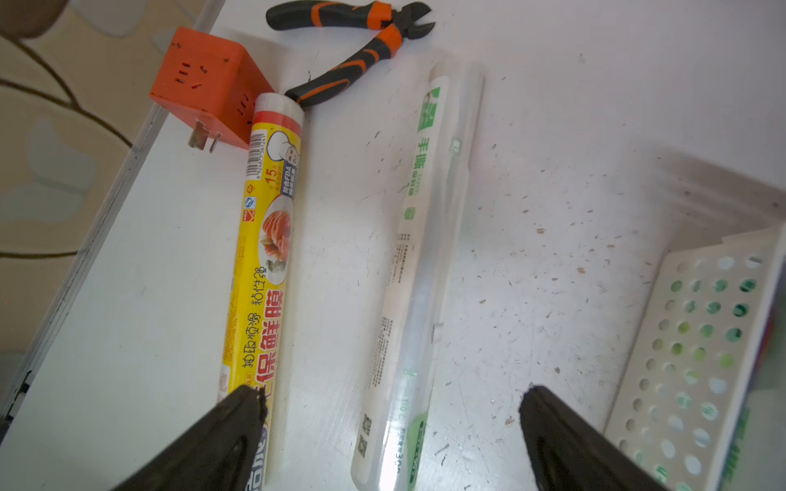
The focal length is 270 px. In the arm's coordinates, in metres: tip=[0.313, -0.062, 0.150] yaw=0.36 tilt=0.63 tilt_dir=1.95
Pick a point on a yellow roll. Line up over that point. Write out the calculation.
Yellow roll: pixel (263, 255)
Spot straight below the gripper: (394, 345)
Error right in the image ~ -0.100 m
Error up in the image ~ 0.061 m
Image right, in the arm's axes = (cos(yaw), sin(yaw)) = (cos(0.36), sin(0.36)) = (0.936, 0.352)
Image up, in the arm's axes = (-sin(yaw), cos(yaw)) = (-0.352, 0.936)
Move = error right * image right + error up * image up = -0.100 * (0.936, 0.352) + 0.061 * (-0.352, 0.936) = (-0.115, 0.022) m
Target = tip + move = (0.313, -0.062) + (-0.115, 0.022) = (0.198, -0.040) m
Length of the move = sqrt((-0.115)**2 + 0.022**2) = 0.117 m
Lined up before the move (within 0.02 m)? 0.117 >= 0.02, so no
